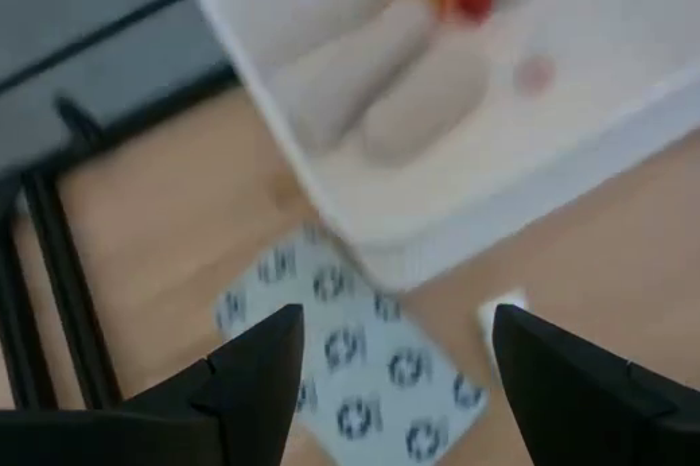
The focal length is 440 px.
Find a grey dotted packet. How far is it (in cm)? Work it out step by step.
Location: (389, 404)
Edge pixels: (249, 268), (439, 458)
Apparent size = √((439 - 249)² + (458 - 268)²) = 269 px
Real size ≈ 19.7 cm
Depth = focal length × real size / apparent size = 440 × 19.7 / 269 = 32.2 cm
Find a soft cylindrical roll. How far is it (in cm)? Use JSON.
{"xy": [431, 98], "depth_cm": 38.0}
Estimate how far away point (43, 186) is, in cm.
42.2
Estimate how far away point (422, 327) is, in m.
0.36
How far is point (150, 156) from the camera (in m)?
0.43
